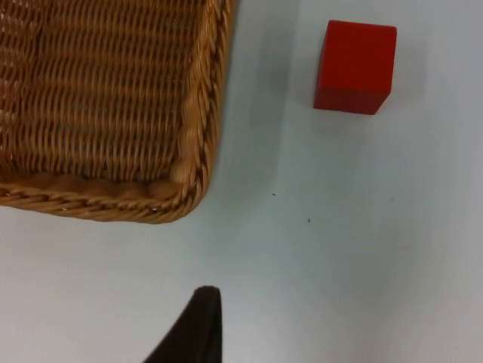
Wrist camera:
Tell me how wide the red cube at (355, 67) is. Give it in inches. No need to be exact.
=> 2
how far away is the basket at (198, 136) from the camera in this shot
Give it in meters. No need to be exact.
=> 0.31
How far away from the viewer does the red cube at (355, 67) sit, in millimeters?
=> 328
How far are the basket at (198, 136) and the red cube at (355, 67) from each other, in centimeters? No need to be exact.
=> 12
